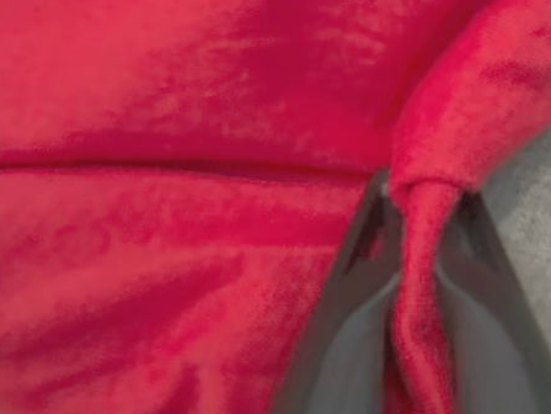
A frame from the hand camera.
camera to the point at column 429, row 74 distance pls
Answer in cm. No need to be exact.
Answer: 9 cm.
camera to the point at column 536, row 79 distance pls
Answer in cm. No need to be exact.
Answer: 8 cm.
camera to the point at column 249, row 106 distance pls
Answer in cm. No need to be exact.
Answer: 10 cm.
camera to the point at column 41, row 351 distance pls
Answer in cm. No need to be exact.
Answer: 10 cm.
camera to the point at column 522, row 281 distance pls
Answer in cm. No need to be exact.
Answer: 8 cm.
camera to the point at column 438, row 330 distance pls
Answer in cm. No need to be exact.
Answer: 8 cm.
